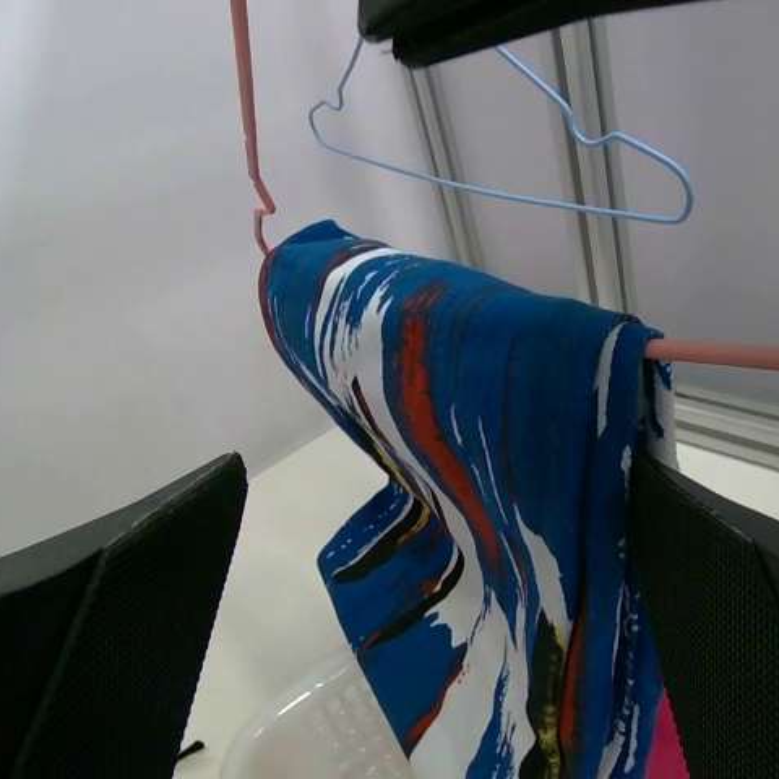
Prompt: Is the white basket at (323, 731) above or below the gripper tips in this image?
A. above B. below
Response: B. below

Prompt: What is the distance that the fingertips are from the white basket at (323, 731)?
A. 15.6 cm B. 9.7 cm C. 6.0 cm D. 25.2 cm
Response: D. 25.2 cm

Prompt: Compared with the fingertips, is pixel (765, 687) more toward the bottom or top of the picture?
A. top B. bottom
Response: B. bottom

